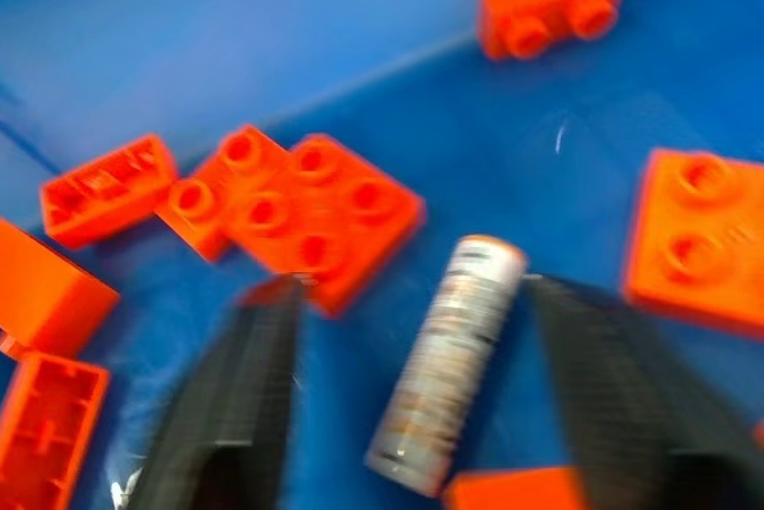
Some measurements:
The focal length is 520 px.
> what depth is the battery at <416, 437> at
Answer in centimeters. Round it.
~10 cm
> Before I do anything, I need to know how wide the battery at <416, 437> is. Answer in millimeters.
~15 mm
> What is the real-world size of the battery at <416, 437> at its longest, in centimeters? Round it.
~5 cm
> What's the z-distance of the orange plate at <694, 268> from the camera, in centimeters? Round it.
~10 cm
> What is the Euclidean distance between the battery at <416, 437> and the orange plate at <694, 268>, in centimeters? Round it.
~6 cm
